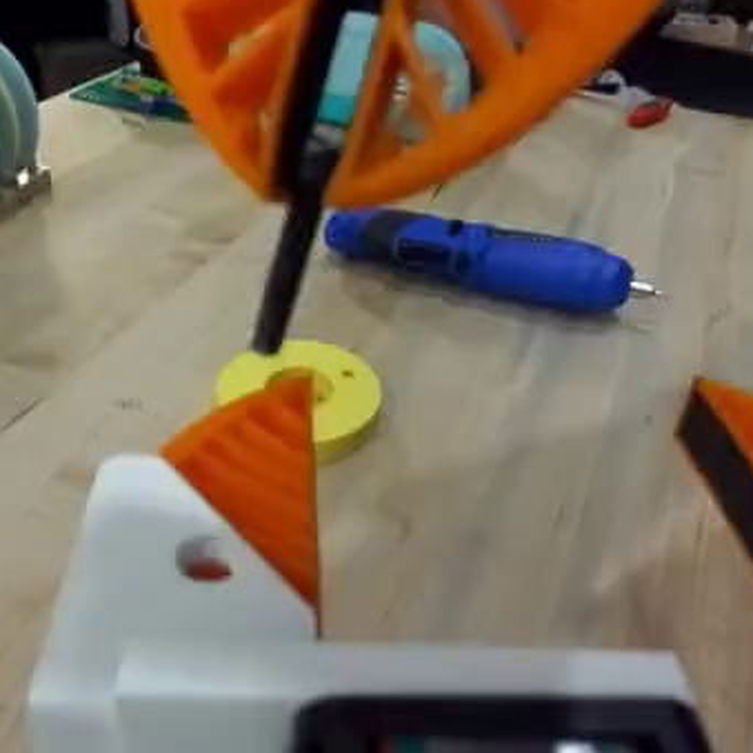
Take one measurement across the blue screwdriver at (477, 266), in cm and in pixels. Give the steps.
True size ≈ 4.6 cm
Endpoints: (473, 293), (485, 222)
Apparent size = √((485 - 473)² + (293 - 222)²) = 72 px
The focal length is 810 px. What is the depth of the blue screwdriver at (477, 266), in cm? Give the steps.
Distance from the camera = focal length × true size / apparent size = 810 × 4.6 / 72 = 51.7 cm
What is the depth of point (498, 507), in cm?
39.0
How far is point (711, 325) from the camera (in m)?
0.528
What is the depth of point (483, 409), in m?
0.449
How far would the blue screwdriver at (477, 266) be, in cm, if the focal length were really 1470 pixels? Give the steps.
Distance from the camera = focal length × true size / apparent size = 1470 × 4.6 / 72 = 93.9 cm
